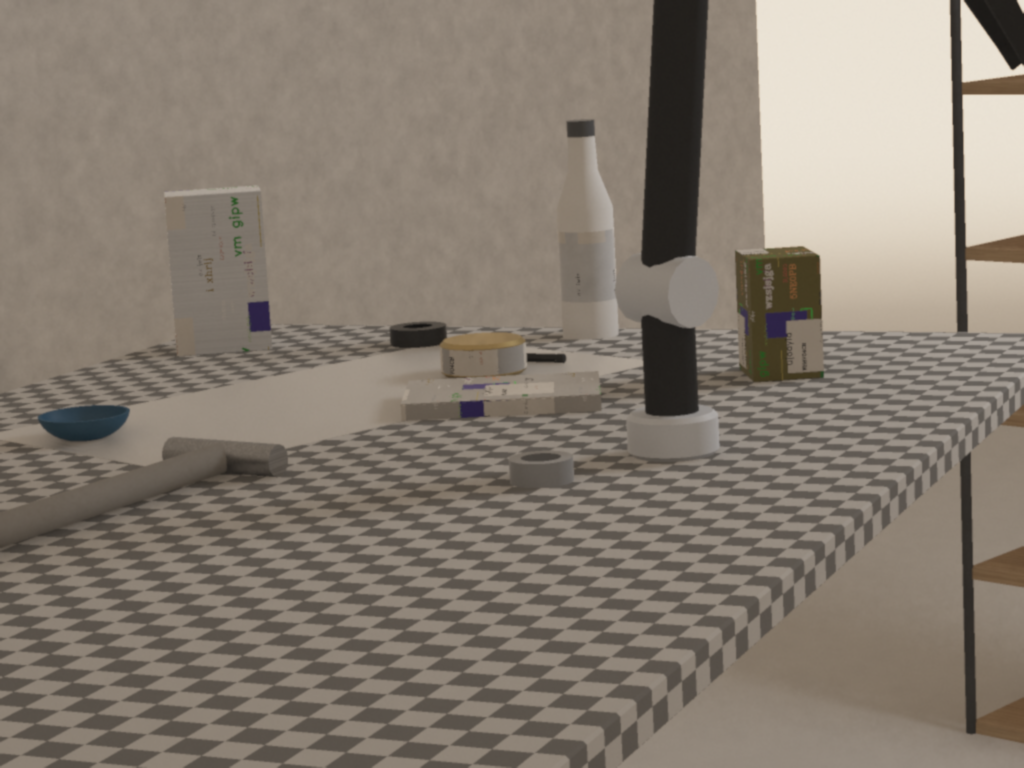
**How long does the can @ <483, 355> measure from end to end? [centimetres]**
8 cm

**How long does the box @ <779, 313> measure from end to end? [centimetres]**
12 cm

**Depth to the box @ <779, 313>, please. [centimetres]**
226 cm

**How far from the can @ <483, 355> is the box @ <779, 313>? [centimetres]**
30 cm

